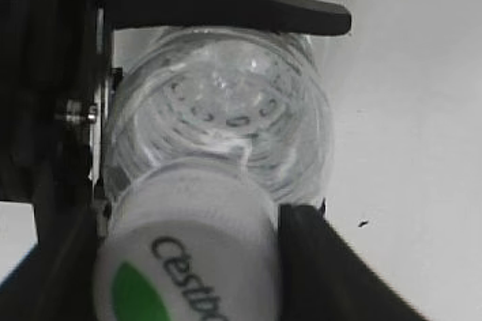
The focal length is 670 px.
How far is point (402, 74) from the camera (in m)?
0.26
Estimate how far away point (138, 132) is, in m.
0.17
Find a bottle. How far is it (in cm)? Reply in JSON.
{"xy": [218, 138], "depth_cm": 16.4}
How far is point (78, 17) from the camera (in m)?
0.19
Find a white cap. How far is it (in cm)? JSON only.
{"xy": [188, 267], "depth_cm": 10.4}
